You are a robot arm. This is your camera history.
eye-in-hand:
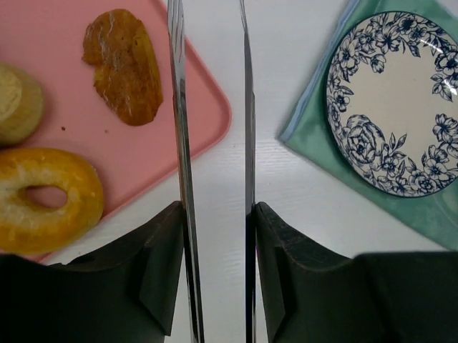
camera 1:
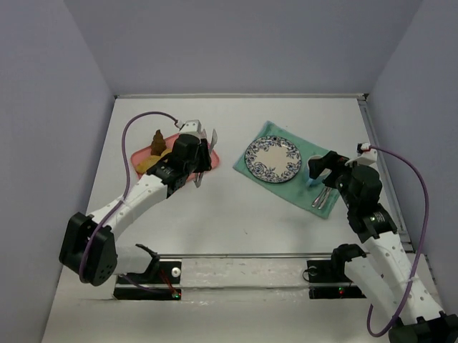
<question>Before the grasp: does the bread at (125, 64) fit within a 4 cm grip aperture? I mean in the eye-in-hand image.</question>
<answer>No.</answer>
